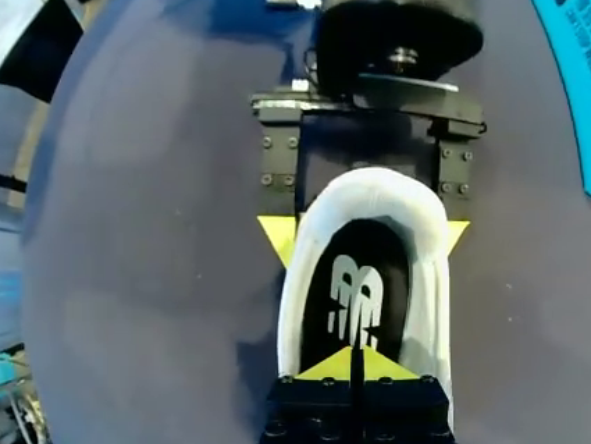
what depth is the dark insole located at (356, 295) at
14.9 centimeters.

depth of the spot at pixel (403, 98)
13.6 centimeters.

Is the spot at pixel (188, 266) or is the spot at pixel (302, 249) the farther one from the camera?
The spot at pixel (188, 266).

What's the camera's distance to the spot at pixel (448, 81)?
20.7 centimeters.

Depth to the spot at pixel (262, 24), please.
23.9 centimeters.

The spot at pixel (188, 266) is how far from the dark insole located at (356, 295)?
13.2 centimeters.

